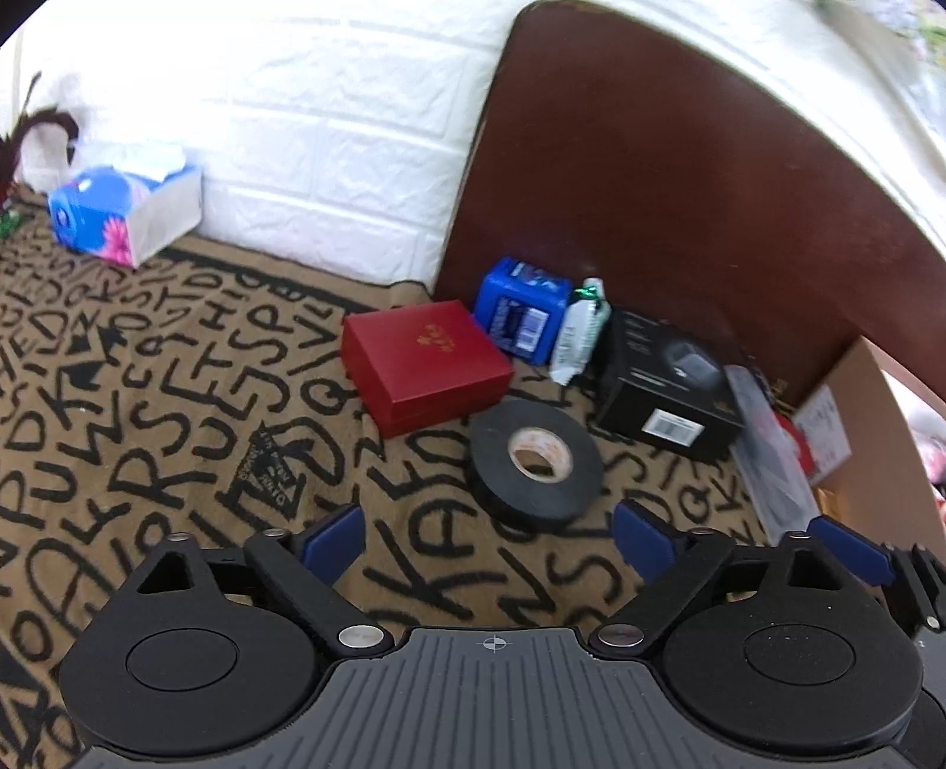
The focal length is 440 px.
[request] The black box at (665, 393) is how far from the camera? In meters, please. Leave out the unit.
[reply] 0.265
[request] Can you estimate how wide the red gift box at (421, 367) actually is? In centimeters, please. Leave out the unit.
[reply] 8.6
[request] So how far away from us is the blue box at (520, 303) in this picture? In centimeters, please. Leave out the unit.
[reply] 28.9
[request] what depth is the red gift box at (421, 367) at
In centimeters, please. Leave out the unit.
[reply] 23.6
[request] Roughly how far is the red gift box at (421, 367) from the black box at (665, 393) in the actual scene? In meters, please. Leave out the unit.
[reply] 0.151
